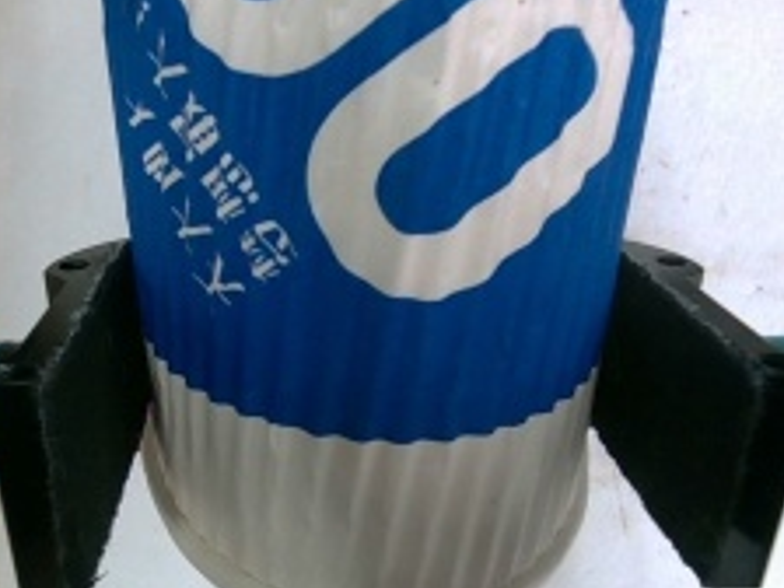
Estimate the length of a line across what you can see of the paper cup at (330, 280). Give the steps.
True span ≈ 5.3 cm
Endpoints: (141, 280), (610, 280)
Span in pixels = 610 - 141 = 469 px
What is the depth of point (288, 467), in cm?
8.5
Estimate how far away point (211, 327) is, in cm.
8.2
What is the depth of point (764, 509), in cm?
7.8
